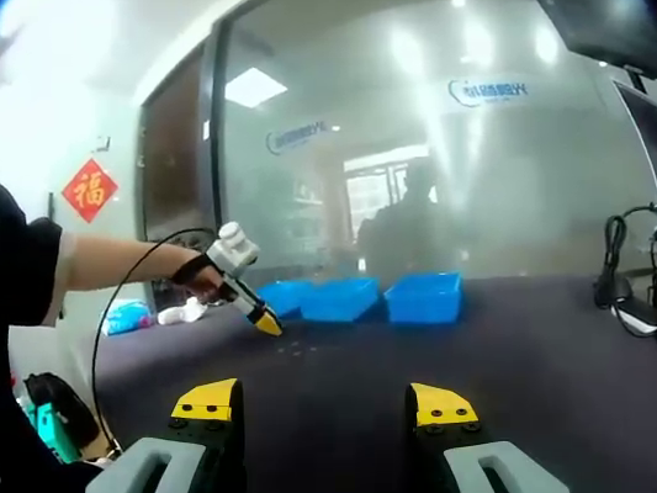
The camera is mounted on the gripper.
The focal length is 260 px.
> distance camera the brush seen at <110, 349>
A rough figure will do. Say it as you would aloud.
not in the image
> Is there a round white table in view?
no
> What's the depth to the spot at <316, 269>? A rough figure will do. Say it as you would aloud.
thirty-three inches
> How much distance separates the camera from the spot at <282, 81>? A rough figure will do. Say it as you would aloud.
thirty-three inches
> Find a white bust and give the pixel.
white bust not found
